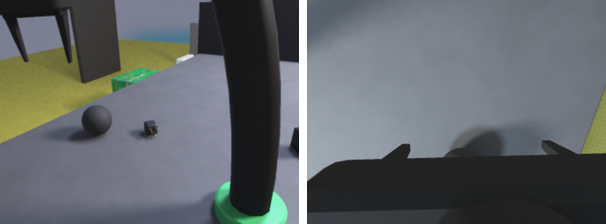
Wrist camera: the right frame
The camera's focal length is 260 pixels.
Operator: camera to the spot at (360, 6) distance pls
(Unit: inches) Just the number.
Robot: 12.9
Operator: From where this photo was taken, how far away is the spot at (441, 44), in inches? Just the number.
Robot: 13.2
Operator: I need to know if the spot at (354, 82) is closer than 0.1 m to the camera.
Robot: no
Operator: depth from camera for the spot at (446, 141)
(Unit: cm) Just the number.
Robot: 36.6
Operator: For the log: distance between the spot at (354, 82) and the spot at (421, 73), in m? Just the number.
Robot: 0.090
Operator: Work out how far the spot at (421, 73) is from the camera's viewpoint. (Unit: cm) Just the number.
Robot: 34.5
